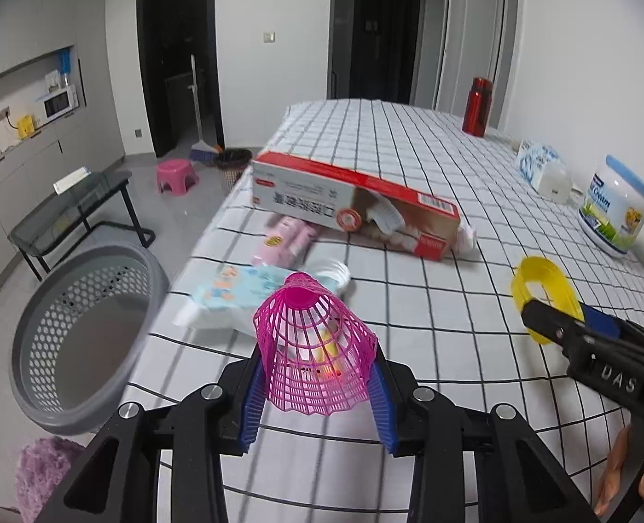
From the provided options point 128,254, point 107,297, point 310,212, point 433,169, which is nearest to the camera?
point 310,212

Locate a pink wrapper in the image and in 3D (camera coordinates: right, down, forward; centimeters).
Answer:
[285,241], at (-3.4, -1.8, 26.1)

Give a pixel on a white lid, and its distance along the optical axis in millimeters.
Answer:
(332, 273), 254 millimeters

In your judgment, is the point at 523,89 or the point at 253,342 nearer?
the point at 253,342

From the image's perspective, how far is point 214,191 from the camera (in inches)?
73.18

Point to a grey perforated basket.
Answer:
(83, 333)

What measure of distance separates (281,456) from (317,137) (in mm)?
551

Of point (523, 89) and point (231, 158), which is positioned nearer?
point (523, 89)

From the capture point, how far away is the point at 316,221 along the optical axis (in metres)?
0.284

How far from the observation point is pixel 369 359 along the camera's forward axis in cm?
10.6

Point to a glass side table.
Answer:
(74,205)

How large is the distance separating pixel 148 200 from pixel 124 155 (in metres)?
1.269

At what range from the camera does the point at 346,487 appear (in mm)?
126

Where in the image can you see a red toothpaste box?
(355, 210)

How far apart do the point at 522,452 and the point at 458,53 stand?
2.328 m

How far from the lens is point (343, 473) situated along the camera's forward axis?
0.436 ft

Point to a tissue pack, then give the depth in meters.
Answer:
(542, 169), 0.412 meters

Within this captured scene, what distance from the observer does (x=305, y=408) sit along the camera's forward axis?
4.67 inches

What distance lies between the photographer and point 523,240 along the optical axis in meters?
0.314

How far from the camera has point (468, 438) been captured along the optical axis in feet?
0.197

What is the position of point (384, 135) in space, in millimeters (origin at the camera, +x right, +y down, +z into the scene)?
(140, -283, 578)

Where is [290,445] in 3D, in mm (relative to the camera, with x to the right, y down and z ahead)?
(-19, 113, 146)

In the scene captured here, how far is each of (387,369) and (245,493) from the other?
0.122 metres
